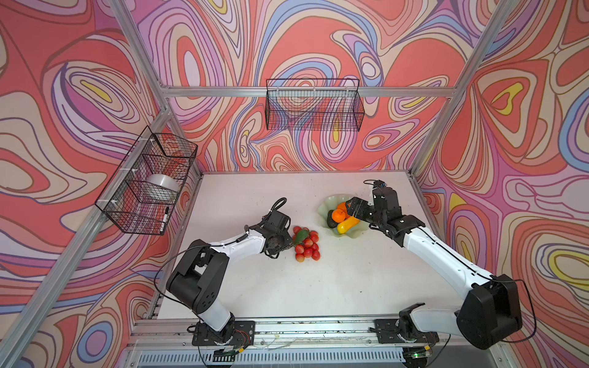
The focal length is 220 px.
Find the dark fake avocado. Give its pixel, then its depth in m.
(331, 224), 0.977 m
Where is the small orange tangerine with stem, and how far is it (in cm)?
(338, 216), 96.2 cm
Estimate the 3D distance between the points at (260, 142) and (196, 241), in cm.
74.2
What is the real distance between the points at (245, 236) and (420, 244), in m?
0.43
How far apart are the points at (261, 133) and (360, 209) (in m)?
0.63
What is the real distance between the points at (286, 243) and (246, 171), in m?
0.59
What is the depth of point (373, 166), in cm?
127.2
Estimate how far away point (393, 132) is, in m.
1.11
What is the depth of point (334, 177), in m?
1.28
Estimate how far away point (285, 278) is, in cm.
87.8
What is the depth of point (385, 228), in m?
0.62
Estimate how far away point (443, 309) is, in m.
0.55
